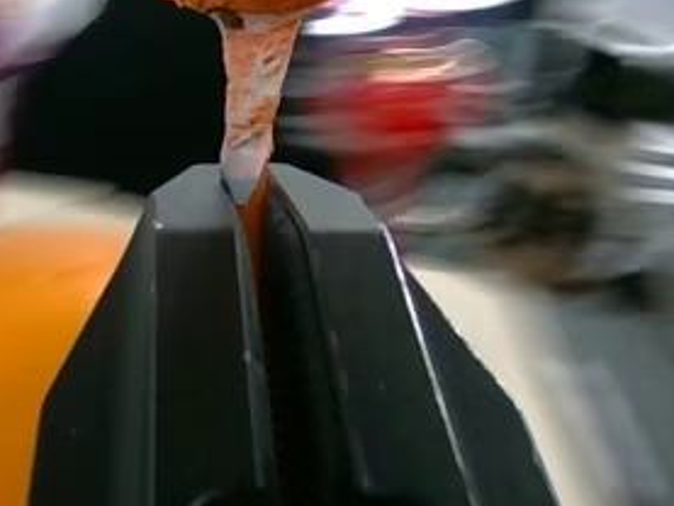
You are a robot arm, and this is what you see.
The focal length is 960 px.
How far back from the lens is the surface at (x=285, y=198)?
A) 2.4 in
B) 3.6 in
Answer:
B
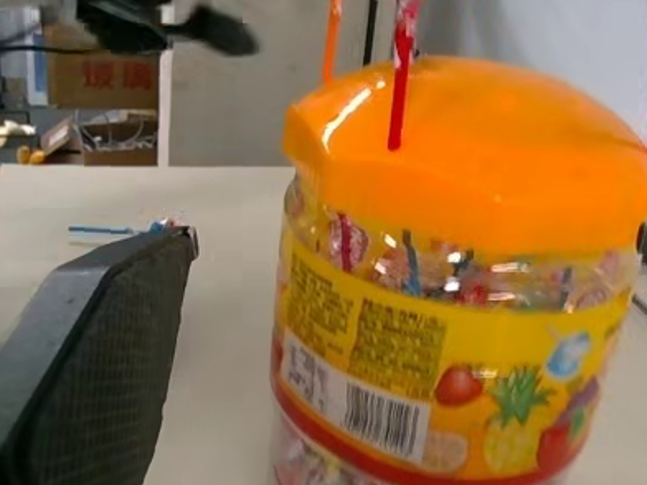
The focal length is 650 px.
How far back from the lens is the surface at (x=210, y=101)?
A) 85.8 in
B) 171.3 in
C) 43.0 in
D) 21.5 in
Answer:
C
